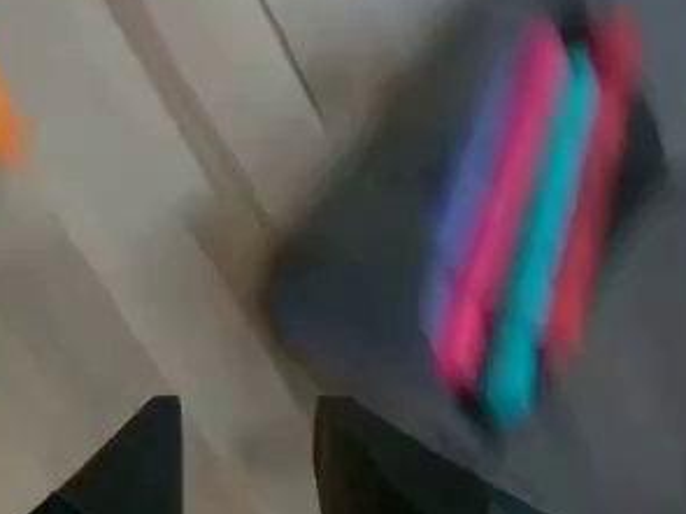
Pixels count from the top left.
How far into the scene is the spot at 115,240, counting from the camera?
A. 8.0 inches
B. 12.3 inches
A.

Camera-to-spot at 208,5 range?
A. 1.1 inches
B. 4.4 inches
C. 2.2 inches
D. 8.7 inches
D.

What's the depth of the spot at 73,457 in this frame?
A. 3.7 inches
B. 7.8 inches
B.

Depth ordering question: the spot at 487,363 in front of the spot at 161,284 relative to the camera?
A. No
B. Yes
A.

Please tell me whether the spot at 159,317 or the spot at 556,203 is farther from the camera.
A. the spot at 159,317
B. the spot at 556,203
B.

